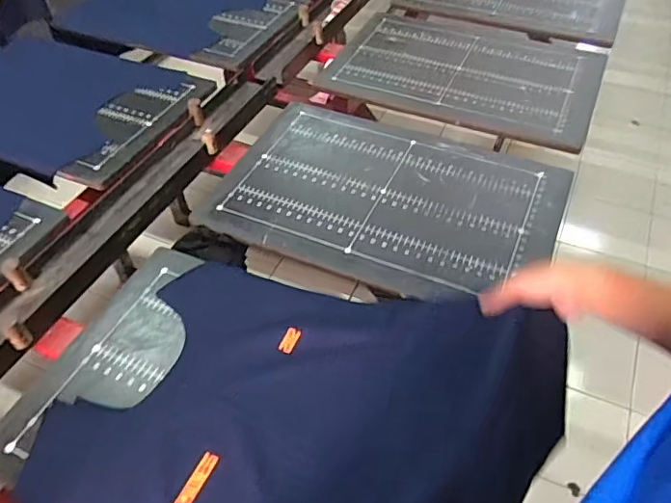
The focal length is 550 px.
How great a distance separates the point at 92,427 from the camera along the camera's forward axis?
72.5cm

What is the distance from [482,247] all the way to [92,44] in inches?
45.84

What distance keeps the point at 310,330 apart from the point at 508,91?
0.765 metres

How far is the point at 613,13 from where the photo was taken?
1596 millimetres

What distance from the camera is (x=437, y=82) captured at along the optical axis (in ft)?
4.252

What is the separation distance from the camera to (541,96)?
1229 millimetres

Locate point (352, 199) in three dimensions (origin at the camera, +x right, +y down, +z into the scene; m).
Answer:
(0.031, -0.096, 1.022)

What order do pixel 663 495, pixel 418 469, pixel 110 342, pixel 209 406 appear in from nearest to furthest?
pixel 663 495, pixel 418 469, pixel 209 406, pixel 110 342

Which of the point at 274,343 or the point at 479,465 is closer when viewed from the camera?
the point at 479,465

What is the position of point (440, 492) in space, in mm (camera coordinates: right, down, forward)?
(119, 275, 628)

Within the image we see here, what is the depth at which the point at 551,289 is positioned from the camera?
0.696m

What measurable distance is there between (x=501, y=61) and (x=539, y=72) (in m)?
0.093

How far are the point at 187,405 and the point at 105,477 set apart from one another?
12.7 centimetres

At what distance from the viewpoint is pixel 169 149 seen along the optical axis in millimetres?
1104

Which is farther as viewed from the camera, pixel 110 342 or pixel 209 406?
pixel 110 342

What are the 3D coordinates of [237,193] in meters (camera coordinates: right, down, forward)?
(-0.184, -0.109, 1.035)

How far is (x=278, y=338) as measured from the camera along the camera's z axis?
801 millimetres

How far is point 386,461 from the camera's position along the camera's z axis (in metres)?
0.644

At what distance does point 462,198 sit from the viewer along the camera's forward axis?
1012mm

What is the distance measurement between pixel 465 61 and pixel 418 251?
2.202ft

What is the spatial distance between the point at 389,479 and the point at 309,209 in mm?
505

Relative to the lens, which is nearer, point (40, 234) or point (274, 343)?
point (274, 343)

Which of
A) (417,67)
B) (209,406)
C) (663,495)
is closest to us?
(663,495)
